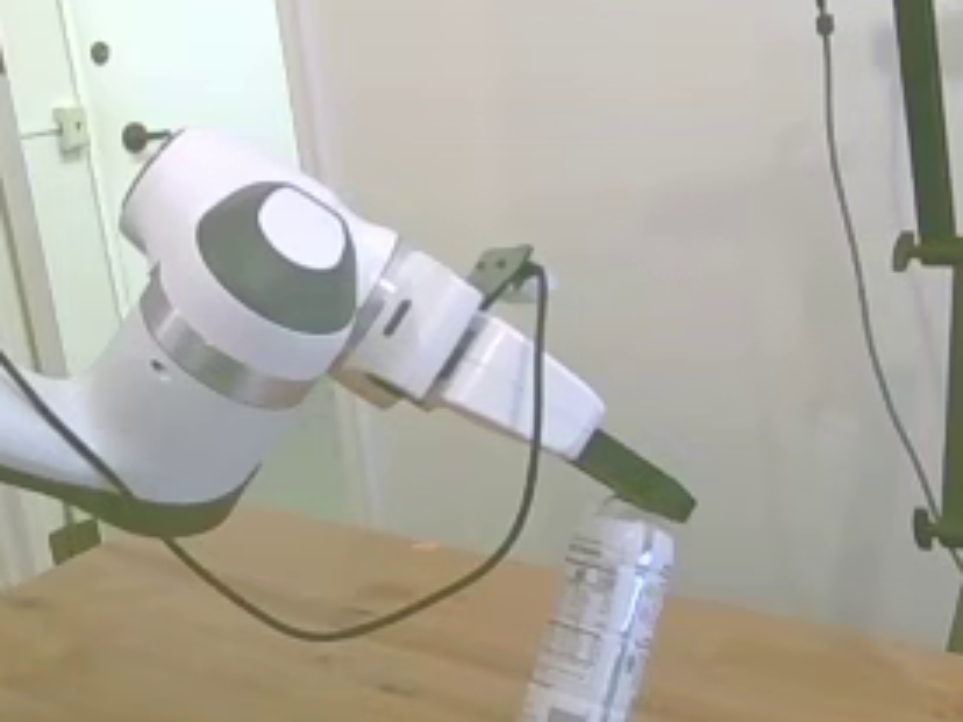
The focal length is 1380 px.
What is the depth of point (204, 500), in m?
0.677
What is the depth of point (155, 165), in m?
0.699
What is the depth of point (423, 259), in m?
0.725
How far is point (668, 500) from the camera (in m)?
0.775
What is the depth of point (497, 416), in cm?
67.6
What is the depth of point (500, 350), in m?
0.678
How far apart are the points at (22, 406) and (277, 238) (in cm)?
14.1
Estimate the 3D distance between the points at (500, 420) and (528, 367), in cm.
2.9
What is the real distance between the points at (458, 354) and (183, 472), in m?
0.147
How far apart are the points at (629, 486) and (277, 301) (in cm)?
25.3
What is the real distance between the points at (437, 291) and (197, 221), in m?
0.127
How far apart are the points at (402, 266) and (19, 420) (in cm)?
21.4
